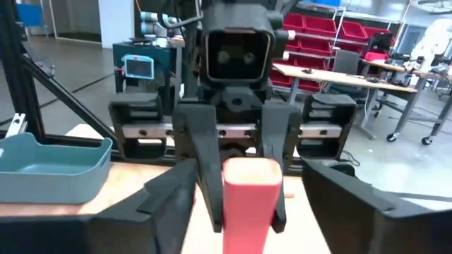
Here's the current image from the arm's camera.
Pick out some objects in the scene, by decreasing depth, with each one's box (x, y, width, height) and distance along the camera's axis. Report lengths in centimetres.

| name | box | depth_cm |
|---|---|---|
| red plastic bin | [363, 27, 32, 17] | 395.7 |
| red plastic bin | [339, 21, 29, 21] | 392.6 |
| red plastic bin | [335, 42, 30, 12] | 384.7 |
| red plastic bin | [299, 37, 34, 19] | 381.9 |
| red plastic bin | [304, 16, 33, 21] | 377.5 |
| red plastic bin | [283, 13, 22, 19] | 375.6 |
| red plastic bin | [364, 51, 25, 10] | 367.8 |
| gray office chair | [326, 50, 41, 54] | 349.7 |
| wooden desk | [362, 60, 44, 12] | 346.0 |
| wooden desk | [273, 64, 144, 28] | 306.2 |
| wooden desk | [414, 71, 38, 9] | 273.7 |
| teal plastic bin | [0, 133, 112, 71] | 48.3 |
| wooden desk | [0, 124, 331, 130] | 43.4 |

